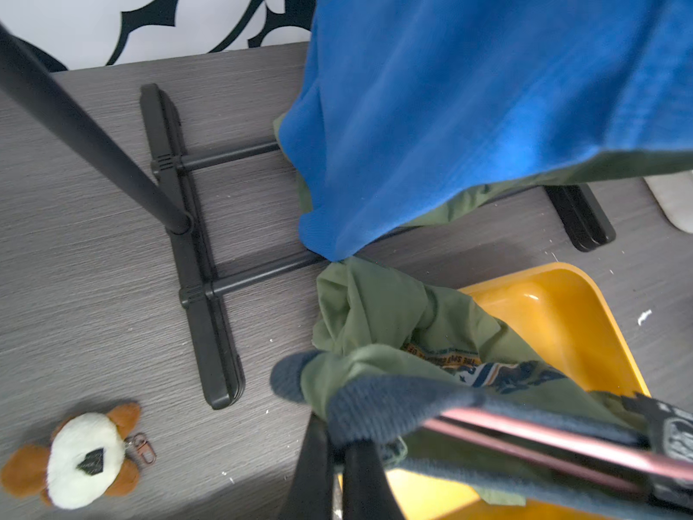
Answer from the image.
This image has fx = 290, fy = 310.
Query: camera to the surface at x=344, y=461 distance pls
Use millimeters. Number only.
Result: 72
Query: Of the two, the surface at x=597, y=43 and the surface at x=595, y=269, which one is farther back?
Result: surface at x=595, y=269
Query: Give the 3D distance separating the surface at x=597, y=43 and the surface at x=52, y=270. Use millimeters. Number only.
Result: 486
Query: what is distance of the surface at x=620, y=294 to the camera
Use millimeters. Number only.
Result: 462
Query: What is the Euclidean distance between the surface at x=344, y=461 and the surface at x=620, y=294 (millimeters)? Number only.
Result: 568
